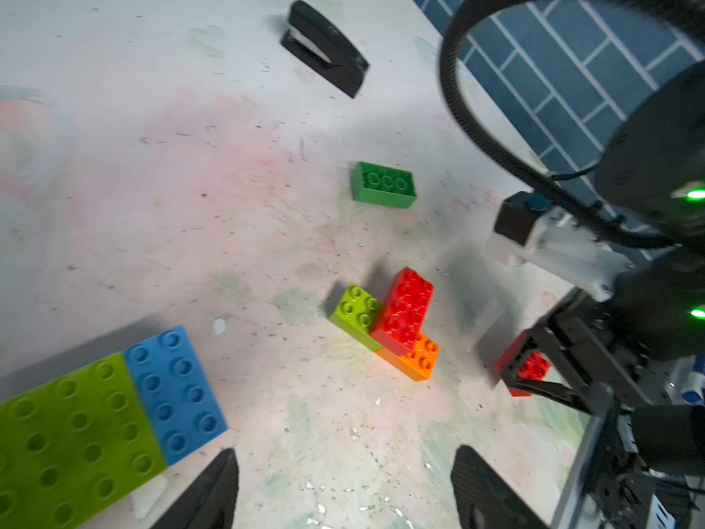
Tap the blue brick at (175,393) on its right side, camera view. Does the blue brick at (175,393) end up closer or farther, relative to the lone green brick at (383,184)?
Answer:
farther
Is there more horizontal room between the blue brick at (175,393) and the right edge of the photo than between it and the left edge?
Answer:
yes
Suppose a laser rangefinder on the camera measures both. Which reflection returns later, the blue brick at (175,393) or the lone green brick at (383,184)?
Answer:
the lone green brick
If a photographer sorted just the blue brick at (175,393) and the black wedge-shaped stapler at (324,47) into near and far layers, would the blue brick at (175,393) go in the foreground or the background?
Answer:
the foreground
